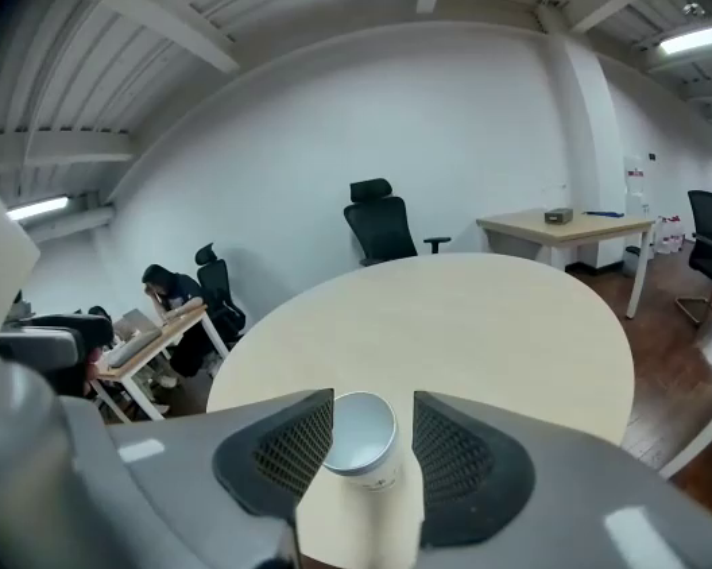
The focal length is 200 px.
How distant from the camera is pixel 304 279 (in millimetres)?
1815

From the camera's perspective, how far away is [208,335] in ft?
4.181

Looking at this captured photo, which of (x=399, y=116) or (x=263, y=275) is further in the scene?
(x=263, y=275)

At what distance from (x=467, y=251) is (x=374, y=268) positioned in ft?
3.536

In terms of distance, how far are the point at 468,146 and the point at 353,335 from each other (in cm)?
163.1

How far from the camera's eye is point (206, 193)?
1612mm

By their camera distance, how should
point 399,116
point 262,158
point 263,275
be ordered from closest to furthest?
1. point 399,116
2. point 262,158
3. point 263,275

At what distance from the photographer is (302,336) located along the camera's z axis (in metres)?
0.481

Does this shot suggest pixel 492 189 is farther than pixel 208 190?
No

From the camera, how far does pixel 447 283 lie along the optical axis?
527 mm

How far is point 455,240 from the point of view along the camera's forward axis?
1510 millimetres

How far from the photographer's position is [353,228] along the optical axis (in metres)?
1.399

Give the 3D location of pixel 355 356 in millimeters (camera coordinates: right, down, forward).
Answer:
(-3, 130, 355)

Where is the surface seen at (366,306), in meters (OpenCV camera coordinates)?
(0.027, 0.060, 0.542)

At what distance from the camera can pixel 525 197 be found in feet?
4.156

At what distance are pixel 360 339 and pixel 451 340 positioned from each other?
0.584 feet

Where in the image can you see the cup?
(360, 438)

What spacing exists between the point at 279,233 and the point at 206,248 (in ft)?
2.314
